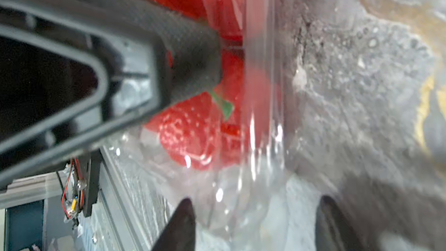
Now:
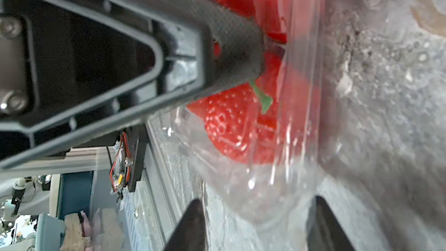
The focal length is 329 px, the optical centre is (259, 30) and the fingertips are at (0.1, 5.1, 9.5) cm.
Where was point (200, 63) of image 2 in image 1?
[153, 81]
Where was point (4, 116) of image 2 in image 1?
out of view
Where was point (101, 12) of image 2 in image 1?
[23, 29]
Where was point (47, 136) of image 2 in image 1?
out of view
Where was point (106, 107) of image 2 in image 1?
[37, 141]
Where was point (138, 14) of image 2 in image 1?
[72, 29]
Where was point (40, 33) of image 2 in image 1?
out of view
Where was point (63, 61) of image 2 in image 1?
out of view
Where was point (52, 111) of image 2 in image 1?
out of view
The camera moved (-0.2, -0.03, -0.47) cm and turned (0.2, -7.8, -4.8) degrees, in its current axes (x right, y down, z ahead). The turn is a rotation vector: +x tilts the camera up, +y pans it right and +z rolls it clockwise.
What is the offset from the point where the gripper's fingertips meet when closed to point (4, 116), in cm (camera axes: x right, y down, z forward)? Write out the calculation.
Match in image 1: out of view, so can't triangulate
Depth ≈ 9.9 cm
Right of the camera ≈ -7.6 cm
Down from the camera ≈ 2.4 cm
From the fingertips = (right, down, depth) - fingertips = (-7.6, 2.4, 9.9) - (0.1, 5.1, 9.5) = (-7.7, -2.7, 0.4) cm
Between the fingers? no
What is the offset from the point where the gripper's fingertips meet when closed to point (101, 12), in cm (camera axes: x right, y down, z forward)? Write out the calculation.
Match in image 1: (23, 29)
Lens distortion: small
Corrected for the turn = (23, 29) rotated by (-0.2, 7.8, 4.8) degrees = (86, 14)
Parallax in x = 86 - 101 = -15 px
Pixels from centre = 86 - 259 = -173 px
Depth = (focal length × move right - pixels from centre × move ahead) / parallax = (329 × (-0.2) - (-173) × (-0.47)) / (-15) = (-65.8 - 81.31) / (-15) = -147.11 / (-15) = 9.8 cm
Right of the camera = (x - centre x) × depth / focal length = (101 - 259) × 9.8 / 329 = -4.7 cm
Down from the camera = (y - centre y) × depth / focal length = (12 - 30) × 9.8 / 329 = -0.5 cm
From the fingertips = (right, down, depth) - fingertips = (-4.7, -0.5, 9.8) - (0.1, 5.1, 9.5) = (-4.8, -5.6, 0.3) cm
Between the fingers? no
